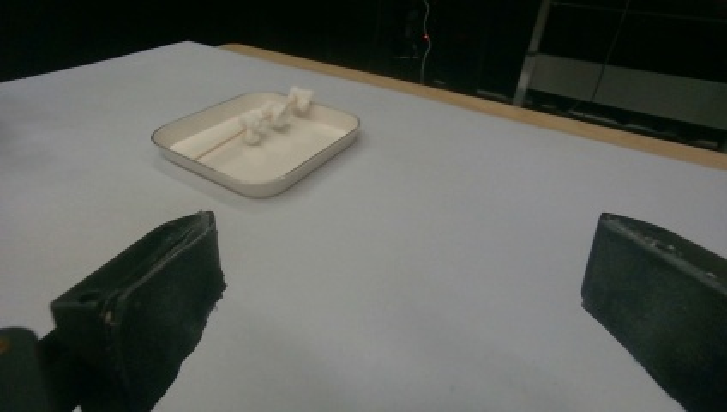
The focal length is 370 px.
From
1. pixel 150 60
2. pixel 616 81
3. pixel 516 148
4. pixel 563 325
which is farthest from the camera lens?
pixel 616 81

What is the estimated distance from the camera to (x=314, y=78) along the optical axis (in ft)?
1.666

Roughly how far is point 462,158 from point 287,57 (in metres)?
0.437

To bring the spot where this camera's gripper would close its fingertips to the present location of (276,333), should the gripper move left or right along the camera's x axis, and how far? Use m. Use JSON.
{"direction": "left", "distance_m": 0.054}

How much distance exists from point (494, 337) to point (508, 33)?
167.4 cm

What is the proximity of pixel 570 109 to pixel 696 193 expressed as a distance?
1.537m

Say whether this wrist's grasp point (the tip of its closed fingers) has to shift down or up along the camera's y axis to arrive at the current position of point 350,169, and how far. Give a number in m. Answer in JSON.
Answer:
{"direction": "up", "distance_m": 0.041}

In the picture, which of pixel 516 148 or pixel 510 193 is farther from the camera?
pixel 516 148

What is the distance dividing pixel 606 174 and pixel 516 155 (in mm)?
77

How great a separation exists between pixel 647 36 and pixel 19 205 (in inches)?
71.09

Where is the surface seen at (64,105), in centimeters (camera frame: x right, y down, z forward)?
(-33.7, -11.5, 41.8)

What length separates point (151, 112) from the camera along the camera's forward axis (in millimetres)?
408

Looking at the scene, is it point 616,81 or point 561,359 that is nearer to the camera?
point 561,359

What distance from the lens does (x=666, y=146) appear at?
40.6 centimetres

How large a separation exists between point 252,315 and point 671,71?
5.775 feet

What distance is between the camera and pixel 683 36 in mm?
1305

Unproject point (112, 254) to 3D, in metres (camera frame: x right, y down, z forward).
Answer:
(-0.160, 0.031, 0.237)

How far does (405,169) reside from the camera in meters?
0.328

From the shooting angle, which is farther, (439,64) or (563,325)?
(439,64)

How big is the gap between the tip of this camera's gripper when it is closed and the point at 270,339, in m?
0.116

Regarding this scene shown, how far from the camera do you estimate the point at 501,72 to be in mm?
1654

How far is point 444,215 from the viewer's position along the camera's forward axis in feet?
0.908

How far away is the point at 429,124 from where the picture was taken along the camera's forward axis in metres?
0.402

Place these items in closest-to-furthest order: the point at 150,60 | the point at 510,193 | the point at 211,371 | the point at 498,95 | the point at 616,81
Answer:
the point at 211,371, the point at 510,193, the point at 150,60, the point at 616,81, the point at 498,95

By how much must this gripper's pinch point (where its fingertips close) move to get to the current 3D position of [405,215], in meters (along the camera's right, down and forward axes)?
(0.023, -0.002, 0.163)

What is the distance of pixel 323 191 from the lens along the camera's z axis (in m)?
0.297

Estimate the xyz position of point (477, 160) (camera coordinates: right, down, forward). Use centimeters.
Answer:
(10.6, -4.3, 34.2)
